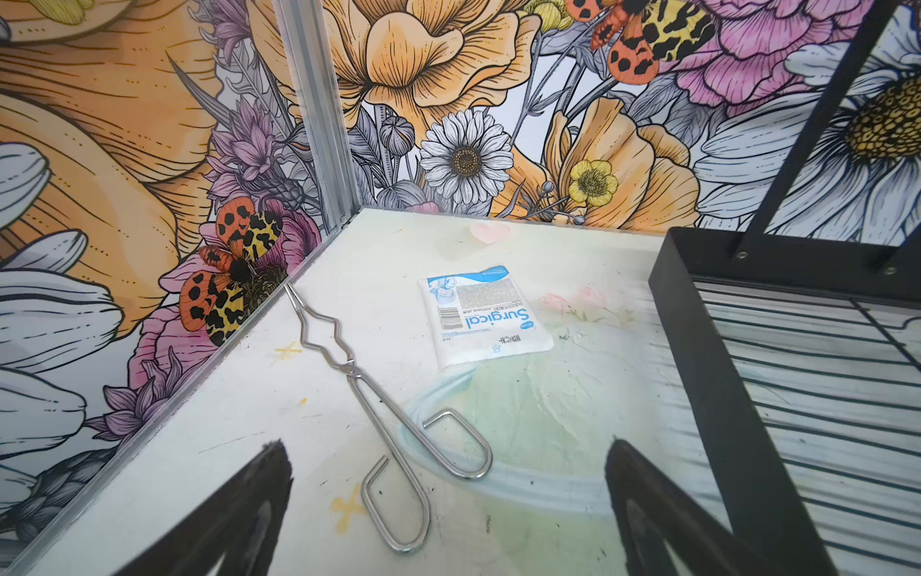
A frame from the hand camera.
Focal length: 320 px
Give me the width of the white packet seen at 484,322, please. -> About 91 millimetres, judging by the image.
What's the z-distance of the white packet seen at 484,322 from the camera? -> It's roughly 283 millimetres from the lens.
